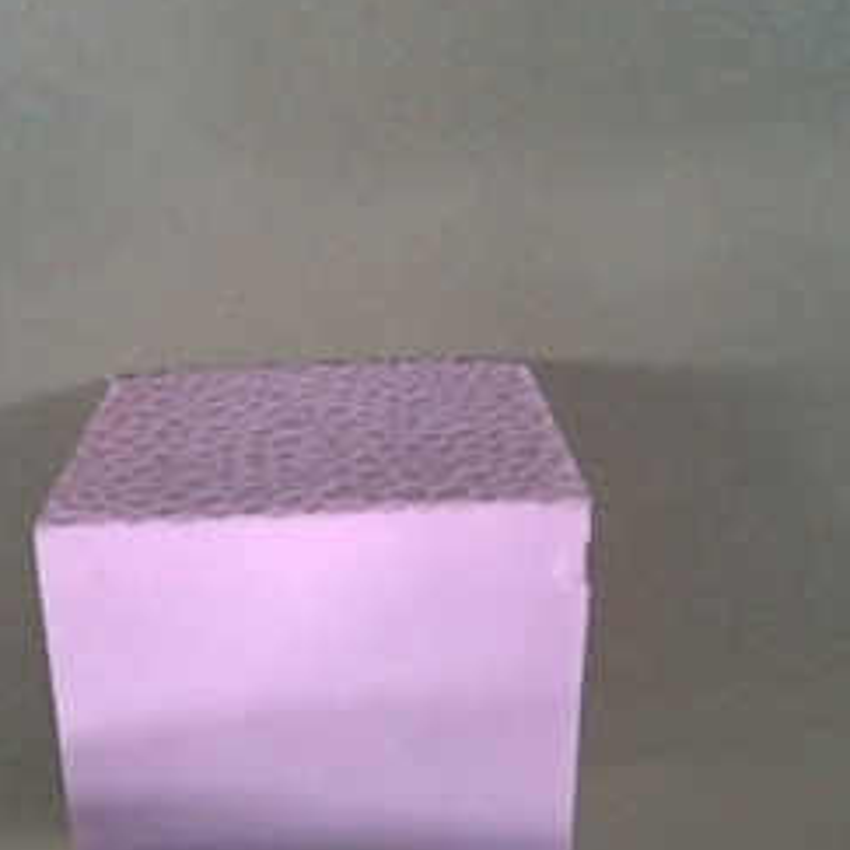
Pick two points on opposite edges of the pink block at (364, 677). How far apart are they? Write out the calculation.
Real size ≈ 5.9 cm
Opposite edges: (54, 687), (582, 671)
Apparent size = √((582 − 54)² + (687 − 671)²) = 528 px
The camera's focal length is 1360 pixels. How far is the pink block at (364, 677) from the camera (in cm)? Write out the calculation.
Distance from the camera = focal length × real size / apparent size = 1360 × 5.9 / 528 = 15.2 cm
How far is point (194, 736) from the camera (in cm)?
15.3
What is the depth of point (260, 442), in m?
0.17
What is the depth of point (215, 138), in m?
0.19
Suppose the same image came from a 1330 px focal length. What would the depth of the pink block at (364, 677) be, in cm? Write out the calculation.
Distance from the camera = focal length × real size / apparent size = 1330 × 5.9 / 528 = 14.9 cm
